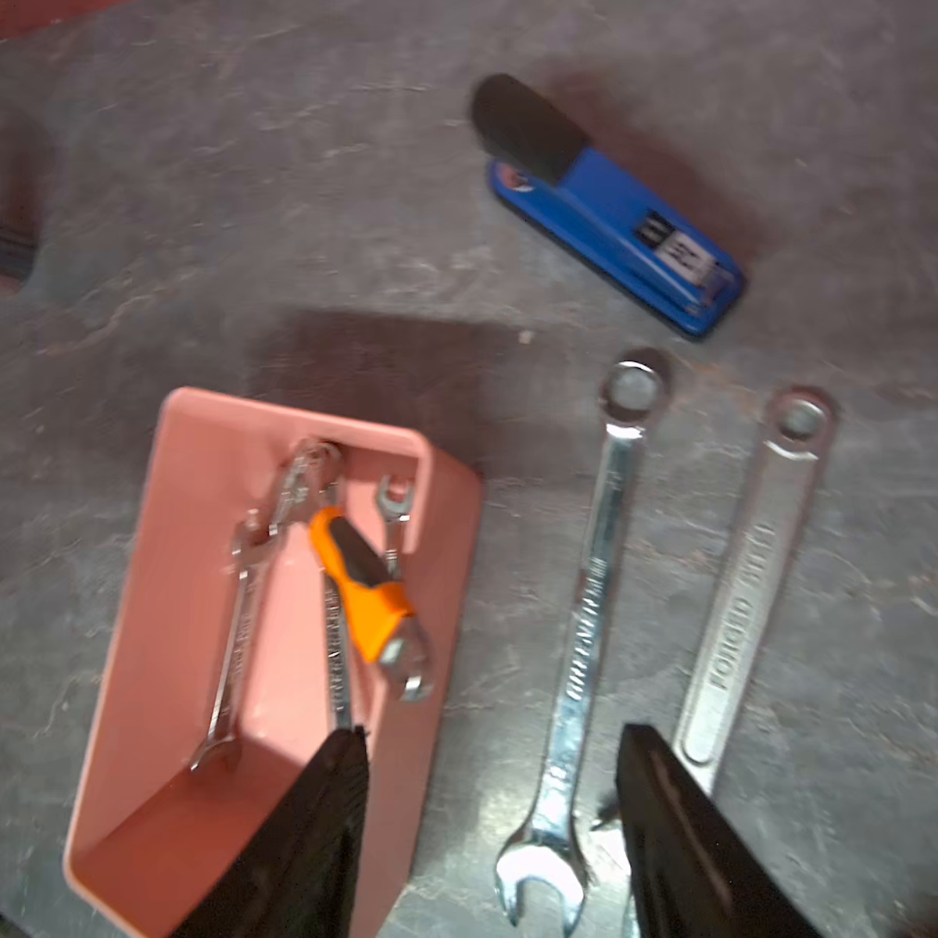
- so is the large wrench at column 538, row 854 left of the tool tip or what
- Nope.
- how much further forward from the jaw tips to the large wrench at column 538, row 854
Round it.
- 9 centimetres.
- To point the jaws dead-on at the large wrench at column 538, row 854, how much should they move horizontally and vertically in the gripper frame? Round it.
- Right: 2 centimetres; down: 18 centimetres.
